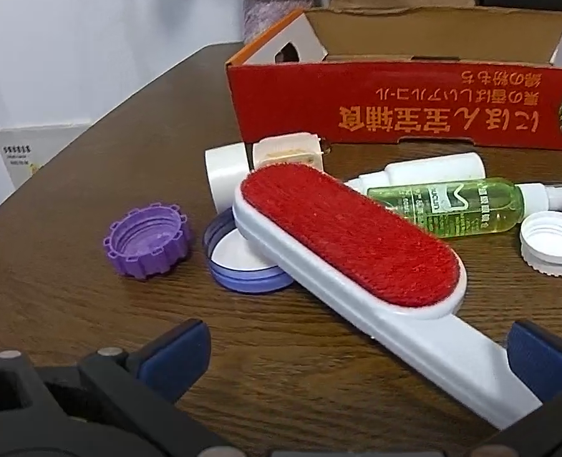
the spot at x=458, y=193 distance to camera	0.24 metres
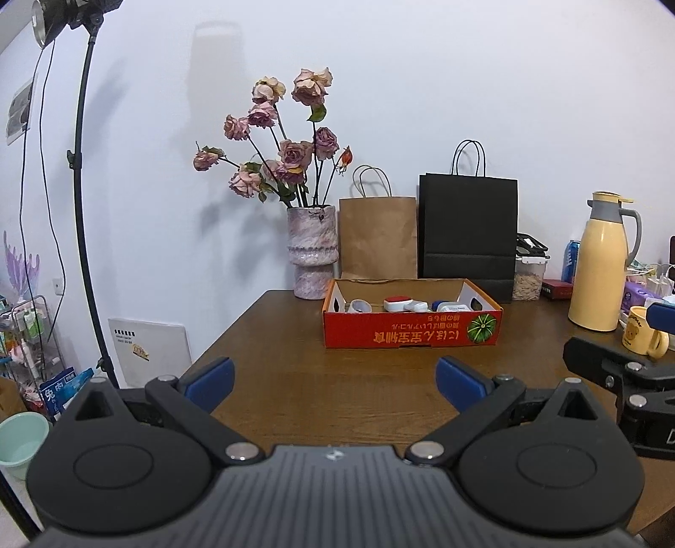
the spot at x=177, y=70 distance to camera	0.81 metres
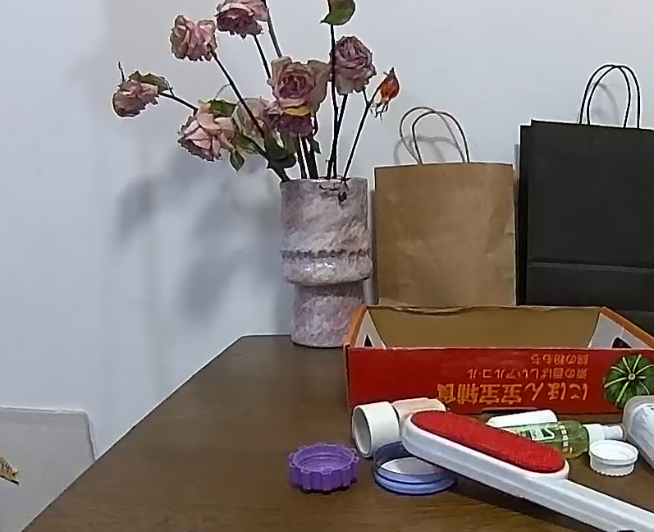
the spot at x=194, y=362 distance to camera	1.05 metres
